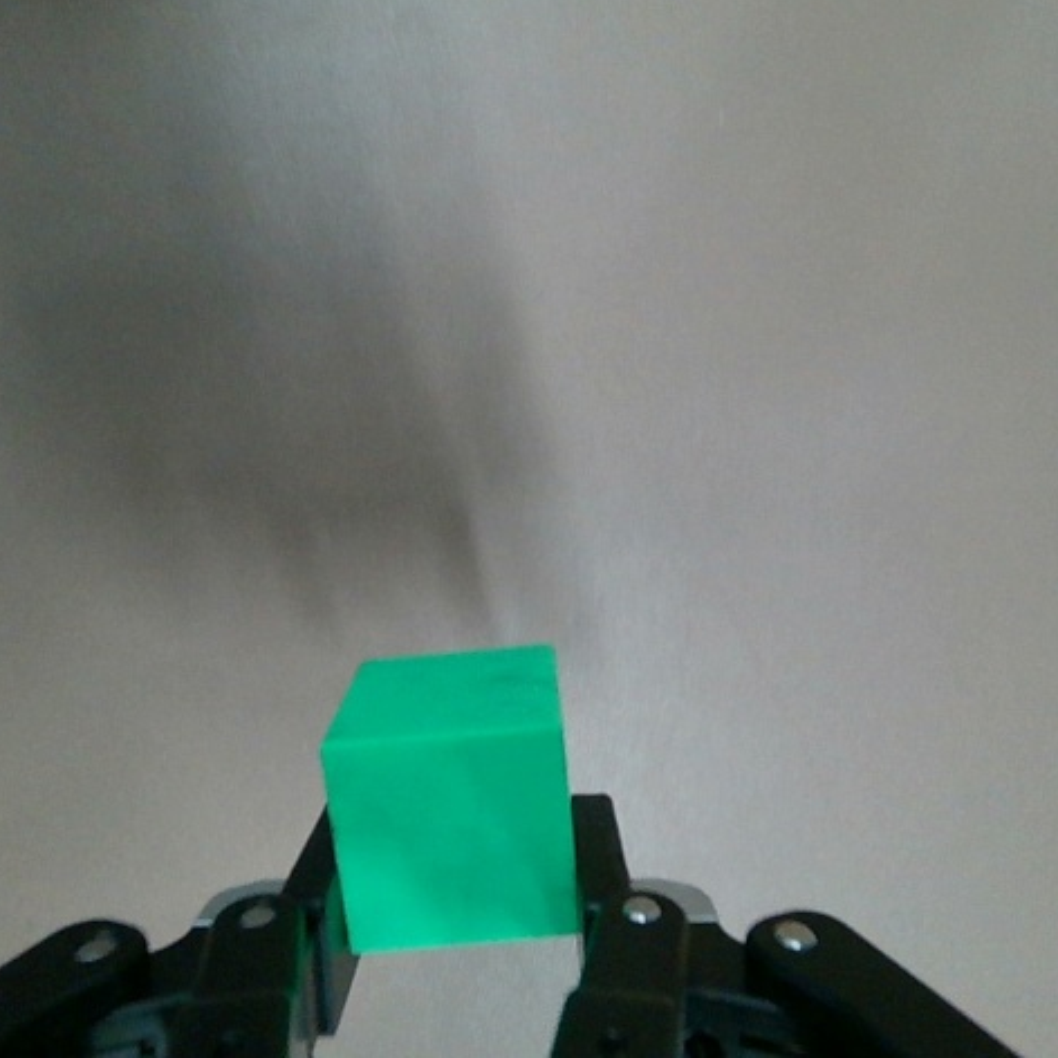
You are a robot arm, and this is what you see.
Input: How long is the green cube near x=444, y=760 physically, in centimetres? A rough figure will do.
Output: Judging from the image, the green cube near x=444, y=760 is about 5 centimetres long.
Input: Can the hand, opened 7 centimetres, get around the green cube near x=444, y=760?
Output: yes
